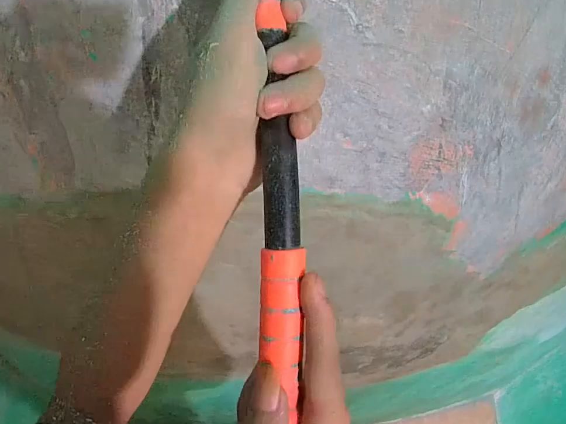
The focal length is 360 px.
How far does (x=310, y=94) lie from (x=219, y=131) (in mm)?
54

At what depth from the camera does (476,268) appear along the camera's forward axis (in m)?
0.556

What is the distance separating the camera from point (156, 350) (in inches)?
9.38

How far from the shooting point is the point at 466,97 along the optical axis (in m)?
0.313

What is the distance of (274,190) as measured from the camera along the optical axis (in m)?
0.183

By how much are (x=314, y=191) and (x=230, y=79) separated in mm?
226

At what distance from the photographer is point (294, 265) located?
185 mm

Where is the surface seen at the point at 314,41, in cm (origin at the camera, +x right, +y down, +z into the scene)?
(2.1, -8.8, 17.4)

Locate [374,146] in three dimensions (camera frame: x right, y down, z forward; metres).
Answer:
(0.092, -0.061, 0.343)

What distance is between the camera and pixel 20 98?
0.242m

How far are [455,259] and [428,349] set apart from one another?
413 millimetres

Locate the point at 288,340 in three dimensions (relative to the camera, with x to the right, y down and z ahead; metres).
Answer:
(0.005, 0.067, 0.182)

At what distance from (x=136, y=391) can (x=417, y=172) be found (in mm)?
344

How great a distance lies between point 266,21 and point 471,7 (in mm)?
204

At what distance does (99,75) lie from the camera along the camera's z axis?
247 millimetres

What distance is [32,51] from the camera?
0.215m

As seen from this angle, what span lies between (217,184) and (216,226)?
1.29 inches

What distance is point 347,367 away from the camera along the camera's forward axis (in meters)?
0.787
